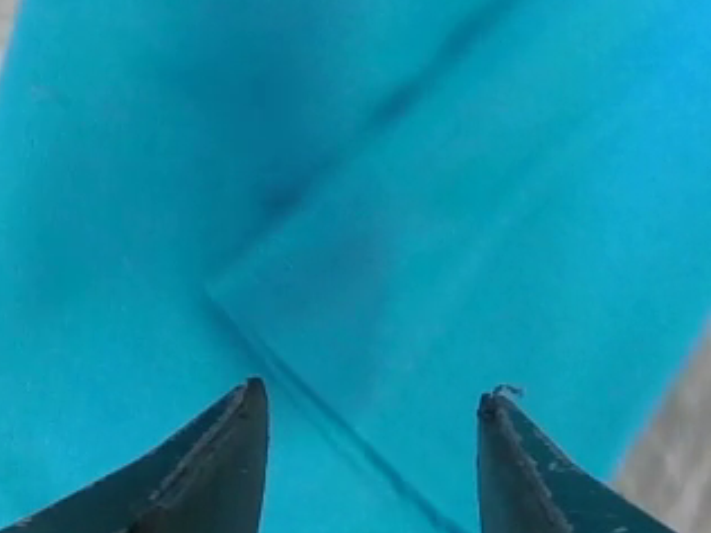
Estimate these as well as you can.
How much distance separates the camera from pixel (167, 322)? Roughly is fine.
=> about 8 in
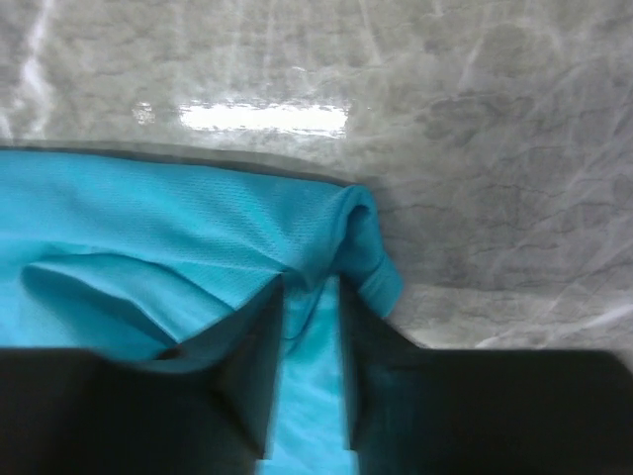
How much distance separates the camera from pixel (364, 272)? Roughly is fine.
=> about 6 in
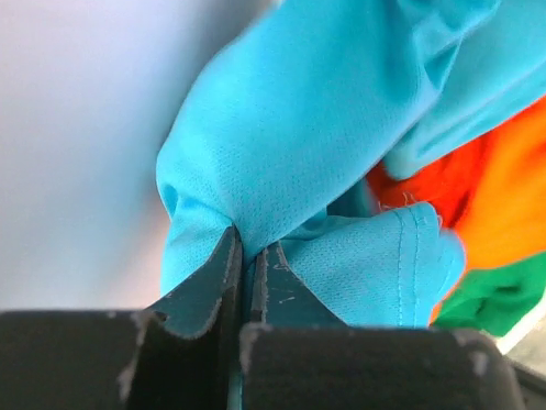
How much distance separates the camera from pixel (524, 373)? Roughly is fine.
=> about 17 in
